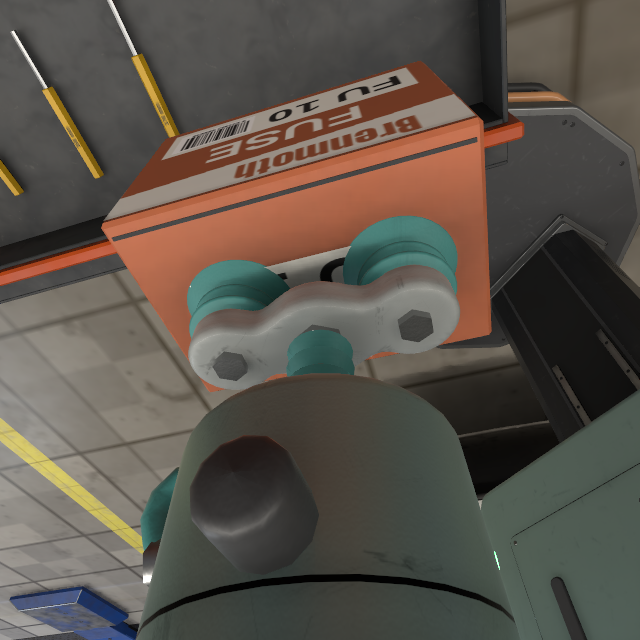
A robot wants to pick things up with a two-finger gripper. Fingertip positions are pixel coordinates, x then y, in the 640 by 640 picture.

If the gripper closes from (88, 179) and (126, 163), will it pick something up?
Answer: No

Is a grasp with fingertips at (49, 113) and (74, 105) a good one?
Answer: Yes

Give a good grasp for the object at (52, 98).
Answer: [[49, 114], [76, 105]]

